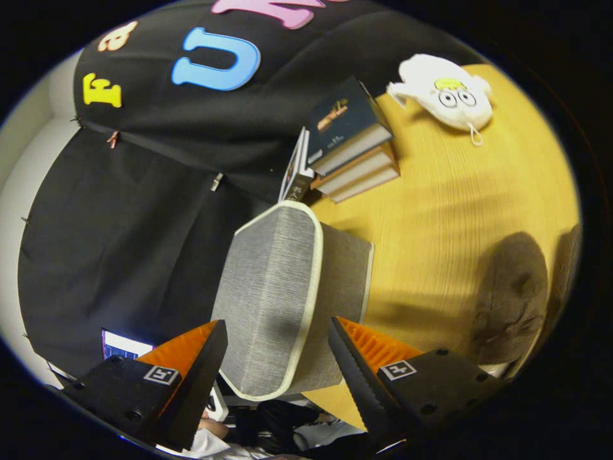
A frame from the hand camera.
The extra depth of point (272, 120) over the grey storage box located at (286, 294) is 500 millimeters.
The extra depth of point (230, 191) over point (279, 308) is 903 millimeters.
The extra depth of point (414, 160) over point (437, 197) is 55 millimeters.
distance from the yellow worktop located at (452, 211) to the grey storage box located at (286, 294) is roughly 245 millimeters
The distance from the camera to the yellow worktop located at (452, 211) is 233 millimeters.
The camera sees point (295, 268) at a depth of 220 millimeters.
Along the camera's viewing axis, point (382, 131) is 253 millimeters out.
